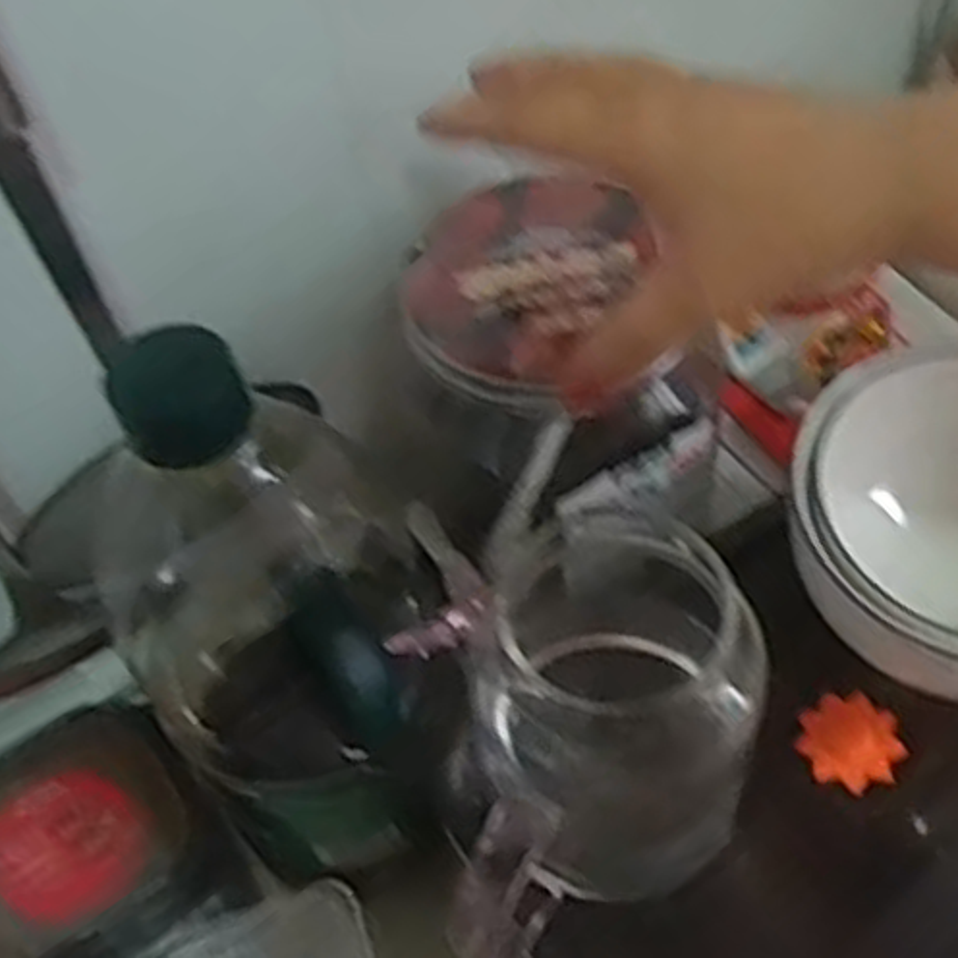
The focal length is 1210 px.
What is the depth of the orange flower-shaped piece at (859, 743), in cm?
42.1
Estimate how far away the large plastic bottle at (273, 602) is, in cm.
41.6
